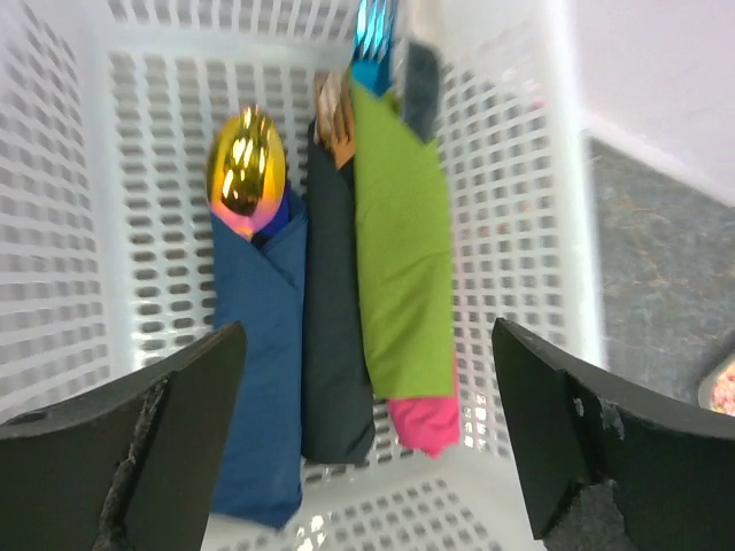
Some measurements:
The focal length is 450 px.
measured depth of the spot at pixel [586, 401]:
0.09m
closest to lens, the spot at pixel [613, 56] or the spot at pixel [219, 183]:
the spot at pixel [219, 183]
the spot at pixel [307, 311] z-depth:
0.26m
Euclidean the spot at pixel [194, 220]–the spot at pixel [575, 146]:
0.21m
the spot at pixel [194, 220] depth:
0.25m
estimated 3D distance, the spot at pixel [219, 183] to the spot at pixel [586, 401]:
0.20m
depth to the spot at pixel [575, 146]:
0.23m
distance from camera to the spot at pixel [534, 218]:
0.24m
